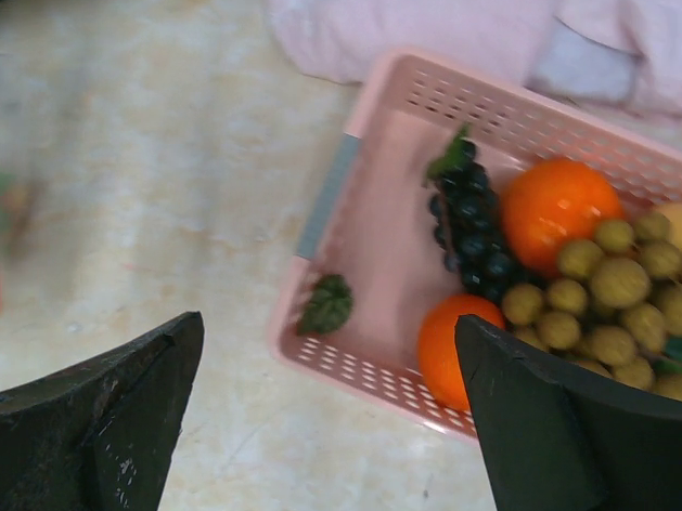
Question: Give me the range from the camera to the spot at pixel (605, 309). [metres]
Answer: 0.241 m

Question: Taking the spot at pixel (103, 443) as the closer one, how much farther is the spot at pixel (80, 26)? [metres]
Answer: 0.266 m

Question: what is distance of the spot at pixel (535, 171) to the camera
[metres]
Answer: 0.295 m

